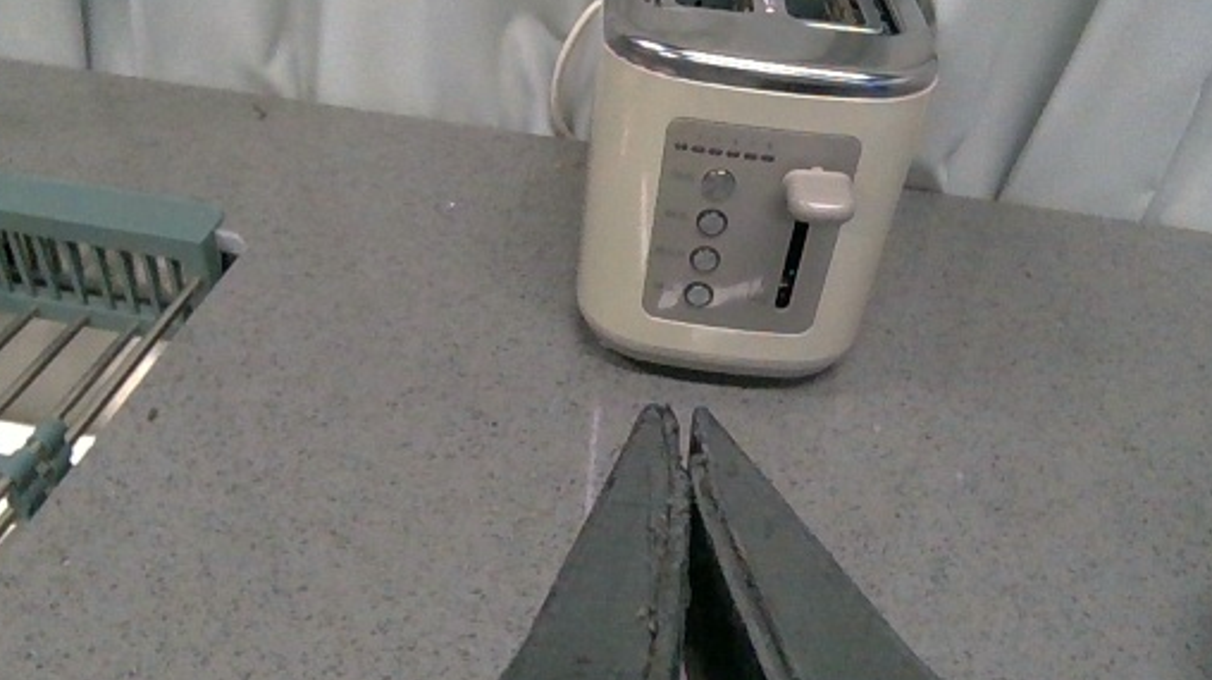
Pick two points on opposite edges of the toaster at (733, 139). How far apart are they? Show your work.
Actual size ≈ 14.1 cm
Endpoints: (593, 126), (909, 157)
Apparent size = √((909 − 593)² + (157 − 126)²) = 318 px
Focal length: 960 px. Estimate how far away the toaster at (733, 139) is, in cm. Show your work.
Depth = focal length × actual size / apparent size = 960 × 14.1 / 318 = 42.6 cm
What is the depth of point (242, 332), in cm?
51.3
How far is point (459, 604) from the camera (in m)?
0.384
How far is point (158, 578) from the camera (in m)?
0.385
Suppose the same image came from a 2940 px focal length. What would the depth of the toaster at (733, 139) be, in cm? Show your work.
Depth = focal length × actual size / apparent size = 2940 × 14.1 / 318 = 130.4 cm
